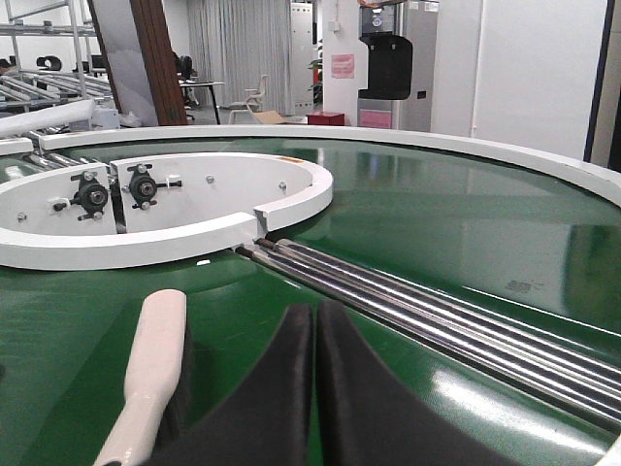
From the camera, how far is point (x=535, y=89), in metres? 3.17 meters
The broom near (x=154, y=359) is how far from the camera, in metres? 0.34 meters
Is point (x=509, y=159) nearer to the camera than point (x=473, y=248), or the other way round? point (x=473, y=248)
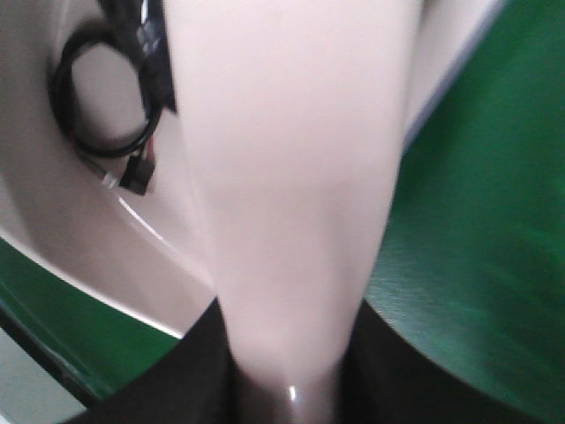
From the camera, how far is the broom near (x=282, y=177), in metres? 0.08 meters
Point (x=470, y=397) is how far from the camera, in metres? 0.07 meters
Is point (x=543, y=25) nearer to the camera than point (x=207, y=60), or the other way round? point (x=207, y=60)
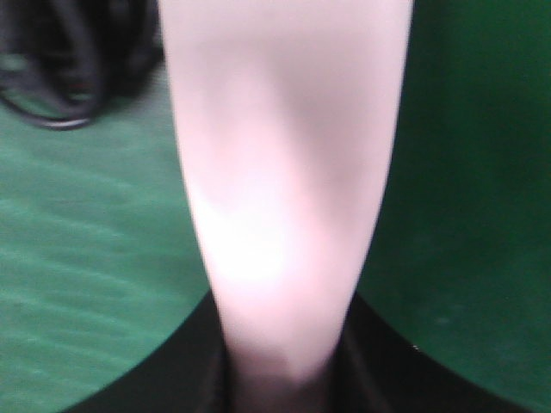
From the camera, how far is the pale broom near (x=284, y=172), in metres? 0.07 meters
Point (x=315, y=49) is how far from the camera, in metres? 0.07 meters
Is point (x=106, y=167) nearer to the camera than point (x=368, y=341), or the other way round? point (x=368, y=341)
